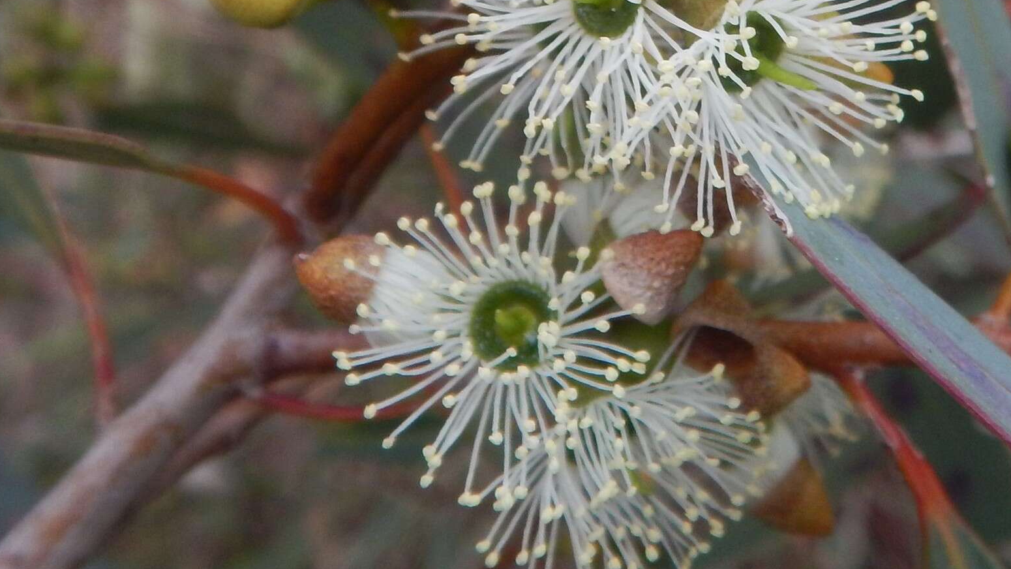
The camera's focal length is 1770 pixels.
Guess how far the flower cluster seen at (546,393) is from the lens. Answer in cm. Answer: 10.4 cm
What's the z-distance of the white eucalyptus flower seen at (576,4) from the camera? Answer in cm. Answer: 10.5 cm
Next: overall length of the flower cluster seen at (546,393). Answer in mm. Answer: 27 mm
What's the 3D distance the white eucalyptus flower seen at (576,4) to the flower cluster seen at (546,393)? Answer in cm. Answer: 2.3 cm
